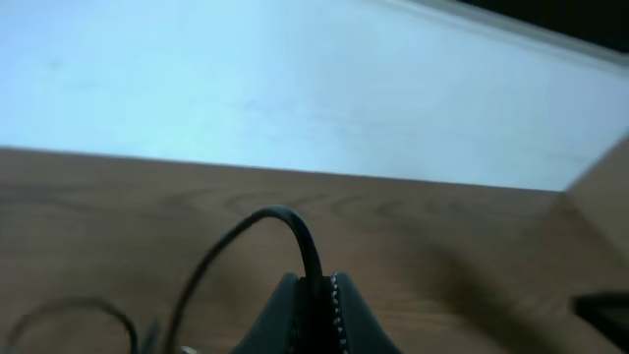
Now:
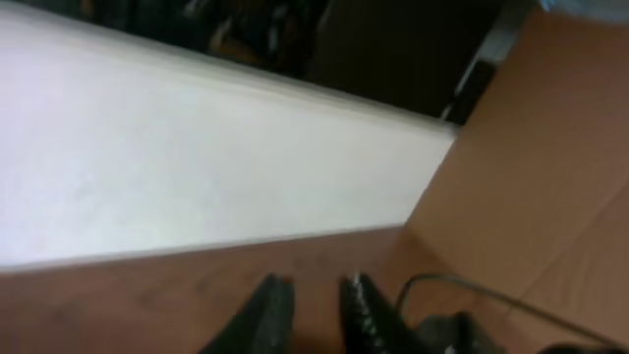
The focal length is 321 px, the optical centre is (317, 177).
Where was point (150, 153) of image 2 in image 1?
[308, 73]
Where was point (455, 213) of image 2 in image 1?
out of view
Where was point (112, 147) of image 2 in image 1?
[278, 64]
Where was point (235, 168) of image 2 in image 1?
[383, 98]
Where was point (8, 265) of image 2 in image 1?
[197, 159]
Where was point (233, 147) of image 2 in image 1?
[385, 75]
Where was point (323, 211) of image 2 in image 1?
[466, 160]
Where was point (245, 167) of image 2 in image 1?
[393, 98]
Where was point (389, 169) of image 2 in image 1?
[560, 121]
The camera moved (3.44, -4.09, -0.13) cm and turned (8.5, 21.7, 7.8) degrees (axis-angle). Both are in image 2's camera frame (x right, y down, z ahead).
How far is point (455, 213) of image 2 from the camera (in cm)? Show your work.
In image 1: out of view, so can't triangulate
Estimated depth ≈ 104.1 cm
